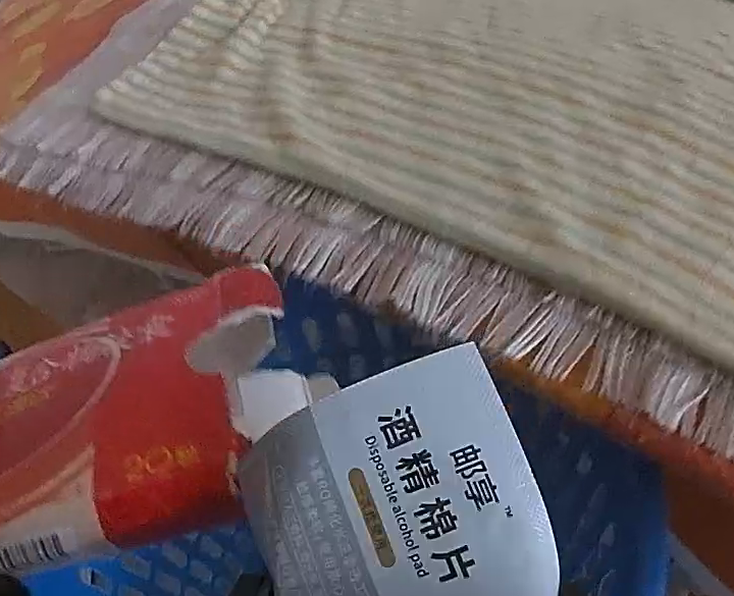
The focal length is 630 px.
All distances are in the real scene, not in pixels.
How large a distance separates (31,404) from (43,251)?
0.727 m

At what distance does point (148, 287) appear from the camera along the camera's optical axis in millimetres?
679

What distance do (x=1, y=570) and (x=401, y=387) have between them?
11.0 centimetres

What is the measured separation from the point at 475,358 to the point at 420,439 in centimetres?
1.9

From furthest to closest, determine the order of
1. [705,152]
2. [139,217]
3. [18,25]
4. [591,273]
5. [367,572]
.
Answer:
[18,25] → [139,217] → [705,152] → [591,273] → [367,572]

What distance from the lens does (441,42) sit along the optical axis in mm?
262

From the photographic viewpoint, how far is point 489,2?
281 millimetres

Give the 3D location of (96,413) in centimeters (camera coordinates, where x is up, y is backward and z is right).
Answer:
(-2.7, -14.9, -7.0)

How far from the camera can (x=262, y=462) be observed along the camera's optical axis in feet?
0.380

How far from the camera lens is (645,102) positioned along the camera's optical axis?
0.217m

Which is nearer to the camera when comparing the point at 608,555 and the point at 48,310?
the point at 608,555

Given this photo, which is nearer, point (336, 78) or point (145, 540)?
point (145, 540)

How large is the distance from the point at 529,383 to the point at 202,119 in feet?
0.600

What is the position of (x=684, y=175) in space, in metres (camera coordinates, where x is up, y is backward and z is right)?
(0.046, -0.194, 0.107)

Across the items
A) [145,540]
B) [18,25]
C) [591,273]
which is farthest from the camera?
[18,25]

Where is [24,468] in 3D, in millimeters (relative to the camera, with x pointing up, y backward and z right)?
(-39, -139, -88)

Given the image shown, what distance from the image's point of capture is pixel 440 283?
0.188 metres

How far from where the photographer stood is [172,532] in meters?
0.133

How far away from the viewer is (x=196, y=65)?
301 millimetres

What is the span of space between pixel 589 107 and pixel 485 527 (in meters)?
0.178

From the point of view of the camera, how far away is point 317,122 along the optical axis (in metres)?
0.244

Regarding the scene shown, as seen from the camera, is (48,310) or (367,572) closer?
(367,572)

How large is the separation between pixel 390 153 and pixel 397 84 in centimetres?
4.5
